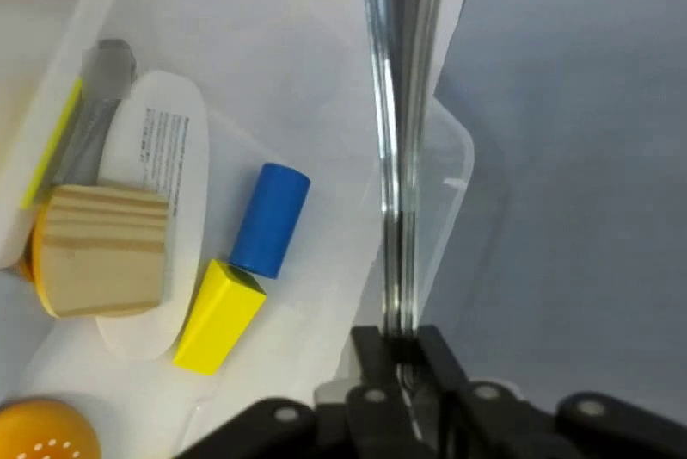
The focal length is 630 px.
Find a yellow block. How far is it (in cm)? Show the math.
Pixel: (230, 300)
Edge pixels: (192, 311), (244, 330)
Span in pixels = √((244 − 192)² + (330 − 311)²) = 55 px
Actual span ≈ 3.4 cm
Depth = focal length × actual span ÷ span in pixels = 630 × 3.4 ÷ 55 = 38.9 cm
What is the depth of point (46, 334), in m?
0.322
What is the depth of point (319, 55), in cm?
39.7
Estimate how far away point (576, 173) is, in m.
0.381
